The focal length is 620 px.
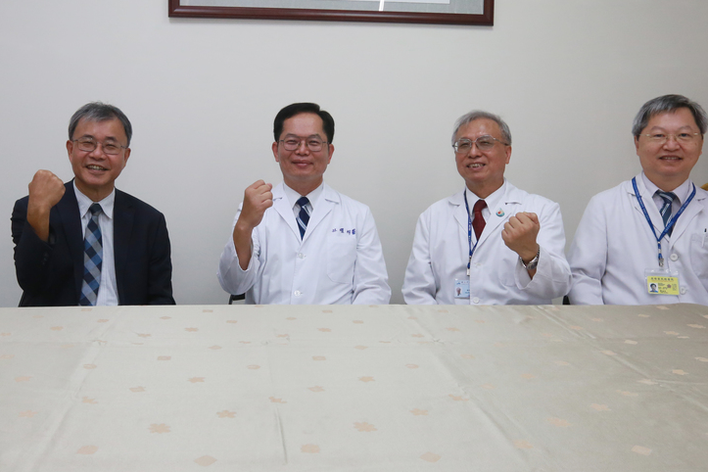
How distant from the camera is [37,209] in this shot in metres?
1.80

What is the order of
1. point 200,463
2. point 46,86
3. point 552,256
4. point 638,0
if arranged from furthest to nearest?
point 638,0 > point 46,86 > point 552,256 > point 200,463

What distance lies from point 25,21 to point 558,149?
7.96 ft

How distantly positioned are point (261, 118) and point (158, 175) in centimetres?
52

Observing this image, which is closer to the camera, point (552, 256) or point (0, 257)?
point (552, 256)

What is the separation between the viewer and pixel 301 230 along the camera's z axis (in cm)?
238

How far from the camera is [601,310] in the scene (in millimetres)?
1635

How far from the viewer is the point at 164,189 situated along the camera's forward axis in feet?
8.71

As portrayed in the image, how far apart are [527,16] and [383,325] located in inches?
78.0

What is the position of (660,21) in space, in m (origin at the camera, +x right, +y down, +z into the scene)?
(1.41, -1.00, 2.98)

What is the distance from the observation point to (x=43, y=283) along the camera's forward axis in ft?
6.42

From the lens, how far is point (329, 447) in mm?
864

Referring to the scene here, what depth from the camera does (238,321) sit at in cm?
144

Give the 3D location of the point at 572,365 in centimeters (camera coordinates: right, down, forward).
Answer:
(40, 24, 122)

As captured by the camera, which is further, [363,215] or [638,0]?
[638,0]

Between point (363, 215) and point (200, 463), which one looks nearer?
point (200, 463)

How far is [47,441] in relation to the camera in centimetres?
83

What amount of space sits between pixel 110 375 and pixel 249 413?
0.30 meters

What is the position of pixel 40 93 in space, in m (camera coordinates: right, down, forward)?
(-1.33, -0.60, 2.49)

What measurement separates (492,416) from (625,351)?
474 mm

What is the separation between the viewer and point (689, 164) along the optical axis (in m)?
2.37

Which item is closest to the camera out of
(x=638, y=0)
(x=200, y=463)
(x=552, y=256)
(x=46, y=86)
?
(x=200, y=463)

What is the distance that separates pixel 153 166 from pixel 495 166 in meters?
1.42
